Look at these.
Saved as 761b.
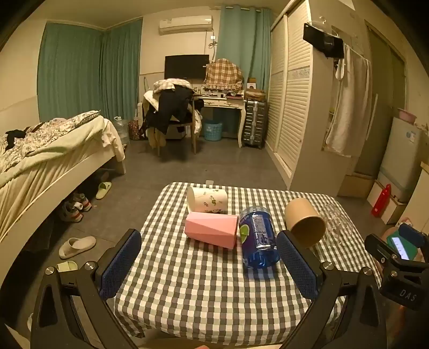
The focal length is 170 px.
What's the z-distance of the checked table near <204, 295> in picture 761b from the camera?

roughly 8.6 inches

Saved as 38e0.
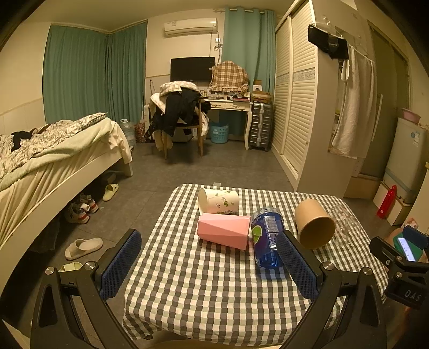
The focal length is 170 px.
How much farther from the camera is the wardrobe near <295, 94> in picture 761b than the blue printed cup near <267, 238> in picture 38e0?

42.6 inches

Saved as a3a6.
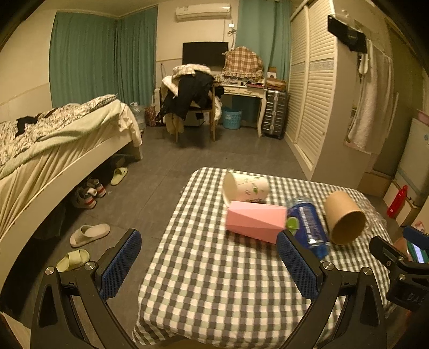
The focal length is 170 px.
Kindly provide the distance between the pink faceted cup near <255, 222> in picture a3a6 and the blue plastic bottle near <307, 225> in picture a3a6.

roughly 3.4 inches

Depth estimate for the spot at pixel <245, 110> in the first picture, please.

roughly 83.0 inches

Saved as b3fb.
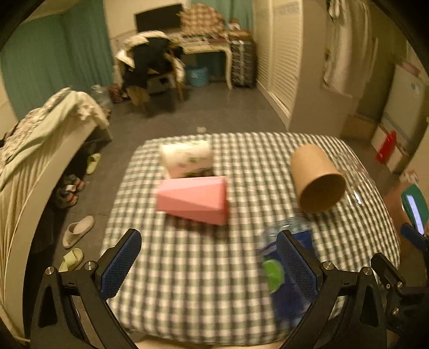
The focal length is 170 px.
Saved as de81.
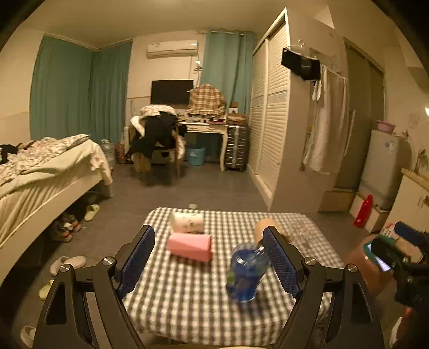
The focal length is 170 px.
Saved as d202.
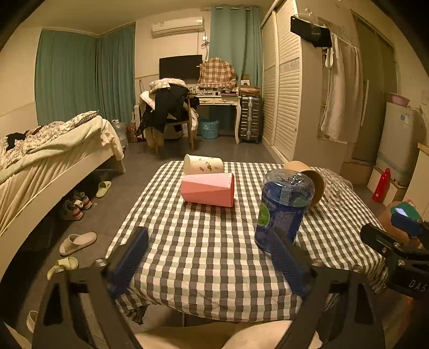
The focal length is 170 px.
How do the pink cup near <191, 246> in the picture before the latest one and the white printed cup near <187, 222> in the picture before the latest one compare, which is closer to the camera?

the pink cup

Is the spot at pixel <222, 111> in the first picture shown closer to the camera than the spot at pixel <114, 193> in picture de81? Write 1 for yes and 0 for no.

0

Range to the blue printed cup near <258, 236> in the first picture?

roughly 10.1 inches

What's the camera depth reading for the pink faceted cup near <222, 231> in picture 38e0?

roughly 11.3 inches

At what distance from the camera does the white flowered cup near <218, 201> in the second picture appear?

roughly 14.0 inches

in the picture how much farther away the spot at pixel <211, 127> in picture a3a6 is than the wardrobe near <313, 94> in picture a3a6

roughly 32.5 inches

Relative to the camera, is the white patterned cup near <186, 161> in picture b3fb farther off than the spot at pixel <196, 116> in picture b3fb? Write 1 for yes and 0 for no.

0

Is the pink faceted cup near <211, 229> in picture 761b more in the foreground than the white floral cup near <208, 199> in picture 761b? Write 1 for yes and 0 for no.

1

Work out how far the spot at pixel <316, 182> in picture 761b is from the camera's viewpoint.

roughly 51.5 inches

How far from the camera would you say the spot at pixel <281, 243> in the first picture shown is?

roughly 3.8 inches

